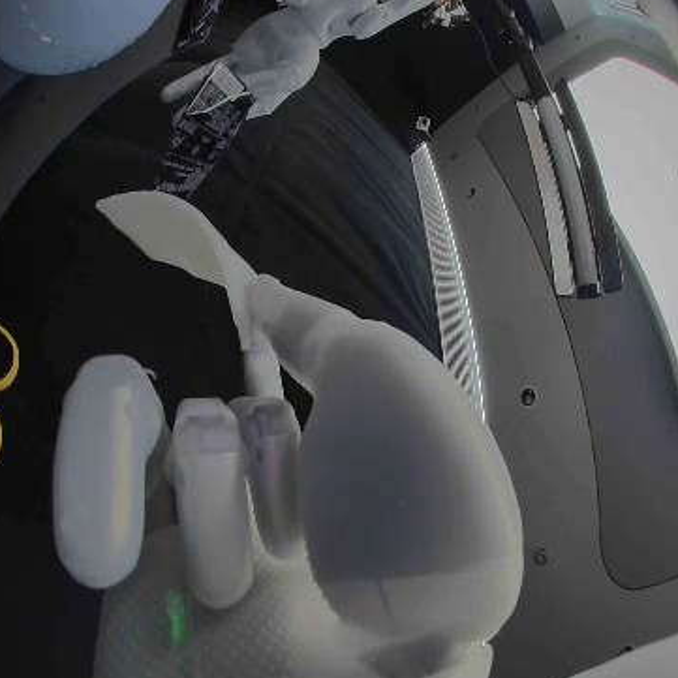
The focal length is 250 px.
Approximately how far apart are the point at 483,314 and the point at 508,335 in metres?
0.214

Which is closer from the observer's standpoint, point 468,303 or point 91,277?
point 91,277

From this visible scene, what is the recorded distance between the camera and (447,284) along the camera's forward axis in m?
1.764

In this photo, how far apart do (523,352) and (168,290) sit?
1589 mm

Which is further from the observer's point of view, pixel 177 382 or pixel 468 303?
pixel 468 303

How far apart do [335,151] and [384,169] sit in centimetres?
65.1

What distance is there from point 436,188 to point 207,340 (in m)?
2.477

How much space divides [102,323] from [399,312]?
1258mm

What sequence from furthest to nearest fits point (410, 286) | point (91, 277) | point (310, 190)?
point (410, 286)
point (310, 190)
point (91, 277)

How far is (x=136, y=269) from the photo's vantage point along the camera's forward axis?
0.500 meters

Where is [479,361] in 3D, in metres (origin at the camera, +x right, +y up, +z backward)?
(0.838, -0.089, -1.382)

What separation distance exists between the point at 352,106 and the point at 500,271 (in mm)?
1757

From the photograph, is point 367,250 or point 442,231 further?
point 442,231

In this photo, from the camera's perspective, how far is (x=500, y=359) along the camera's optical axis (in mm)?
1287

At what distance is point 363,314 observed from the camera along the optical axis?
3.618 ft

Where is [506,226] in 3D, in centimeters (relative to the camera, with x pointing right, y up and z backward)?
(120.5, 66.9, -156.9)

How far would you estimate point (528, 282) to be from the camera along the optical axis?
4.290 ft

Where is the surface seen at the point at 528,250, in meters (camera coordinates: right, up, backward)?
(1.224, 0.481, -1.368)

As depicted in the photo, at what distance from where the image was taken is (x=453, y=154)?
2.317 metres

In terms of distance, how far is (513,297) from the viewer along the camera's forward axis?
136.0cm

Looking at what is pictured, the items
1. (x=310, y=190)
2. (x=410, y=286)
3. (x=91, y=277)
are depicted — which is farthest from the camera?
(x=410, y=286)

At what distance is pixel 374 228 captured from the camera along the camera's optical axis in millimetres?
1445

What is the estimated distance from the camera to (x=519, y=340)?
4.057ft
